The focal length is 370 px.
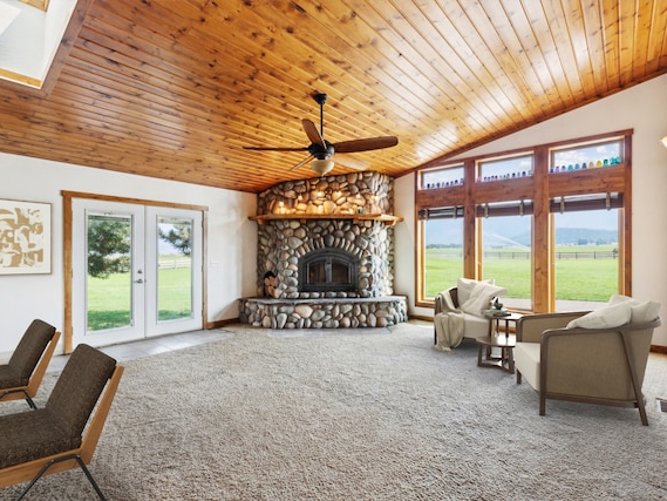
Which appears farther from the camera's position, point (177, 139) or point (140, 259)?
point (140, 259)

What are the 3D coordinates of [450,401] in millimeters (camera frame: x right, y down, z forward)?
(1017, 1312, 3214)

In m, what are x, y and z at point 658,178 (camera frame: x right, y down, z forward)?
(4.30, -0.95, 4.91)

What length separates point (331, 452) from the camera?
2398 mm

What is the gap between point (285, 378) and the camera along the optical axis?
383 centimetres

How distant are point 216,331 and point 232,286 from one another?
3.14 feet

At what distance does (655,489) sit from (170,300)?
590 cm

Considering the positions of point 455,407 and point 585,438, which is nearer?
point 585,438

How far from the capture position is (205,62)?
3.23 m

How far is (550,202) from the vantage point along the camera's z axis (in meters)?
5.76

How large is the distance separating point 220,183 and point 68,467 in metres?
5.06

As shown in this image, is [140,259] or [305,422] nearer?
[305,422]

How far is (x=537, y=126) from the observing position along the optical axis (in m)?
5.88

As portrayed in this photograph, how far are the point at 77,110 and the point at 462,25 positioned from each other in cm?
374

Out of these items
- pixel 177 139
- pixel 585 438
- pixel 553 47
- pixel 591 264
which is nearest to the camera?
pixel 585 438

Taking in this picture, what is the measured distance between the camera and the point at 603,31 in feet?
12.3

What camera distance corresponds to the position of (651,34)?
3954 millimetres

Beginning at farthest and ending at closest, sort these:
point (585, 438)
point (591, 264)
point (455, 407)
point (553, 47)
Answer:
1. point (591, 264)
2. point (553, 47)
3. point (455, 407)
4. point (585, 438)

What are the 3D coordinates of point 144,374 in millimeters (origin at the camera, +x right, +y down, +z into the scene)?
(-2005, 1322, 3946)

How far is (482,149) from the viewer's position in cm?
641

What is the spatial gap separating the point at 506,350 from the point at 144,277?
5.01 m

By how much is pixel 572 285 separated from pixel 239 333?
5.23m

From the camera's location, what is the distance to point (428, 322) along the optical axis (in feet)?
22.5
